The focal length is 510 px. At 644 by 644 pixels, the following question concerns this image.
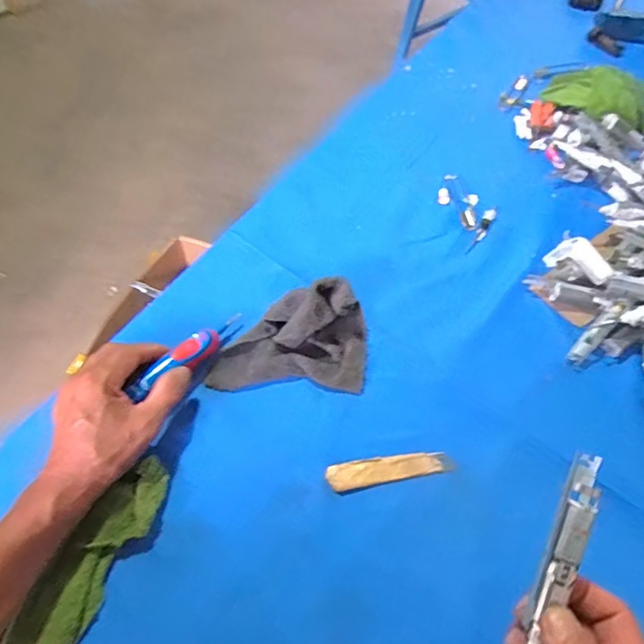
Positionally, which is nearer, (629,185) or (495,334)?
(495,334)

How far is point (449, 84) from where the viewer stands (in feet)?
2.529

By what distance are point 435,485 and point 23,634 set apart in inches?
13.45

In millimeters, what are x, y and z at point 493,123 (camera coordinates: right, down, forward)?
(232, -268, 721)

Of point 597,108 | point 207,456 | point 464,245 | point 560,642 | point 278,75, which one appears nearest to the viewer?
point 560,642

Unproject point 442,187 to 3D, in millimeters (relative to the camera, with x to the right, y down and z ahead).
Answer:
(147, -165, 644)

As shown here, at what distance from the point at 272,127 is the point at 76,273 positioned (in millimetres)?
817

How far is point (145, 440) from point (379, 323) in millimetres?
258

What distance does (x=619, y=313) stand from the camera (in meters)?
0.520

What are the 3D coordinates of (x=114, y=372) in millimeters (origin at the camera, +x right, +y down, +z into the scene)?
(-170, 42, 404)

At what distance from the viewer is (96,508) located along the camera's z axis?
38.8cm

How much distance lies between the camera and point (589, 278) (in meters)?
0.540

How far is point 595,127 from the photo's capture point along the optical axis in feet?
2.094

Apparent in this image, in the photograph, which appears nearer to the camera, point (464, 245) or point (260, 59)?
point (464, 245)

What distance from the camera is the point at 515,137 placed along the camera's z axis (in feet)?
2.305

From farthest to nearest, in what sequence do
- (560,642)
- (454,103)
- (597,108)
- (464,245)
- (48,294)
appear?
1. (48,294)
2. (454,103)
3. (597,108)
4. (464,245)
5. (560,642)

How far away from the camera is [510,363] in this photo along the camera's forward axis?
1.668 ft

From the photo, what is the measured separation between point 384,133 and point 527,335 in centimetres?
33.8

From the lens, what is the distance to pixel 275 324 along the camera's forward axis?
0.503 m

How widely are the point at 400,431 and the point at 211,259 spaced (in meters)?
0.268

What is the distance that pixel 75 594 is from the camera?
1.183ft

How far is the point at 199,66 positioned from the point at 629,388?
1.772 meters

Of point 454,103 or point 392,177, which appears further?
point 454,103
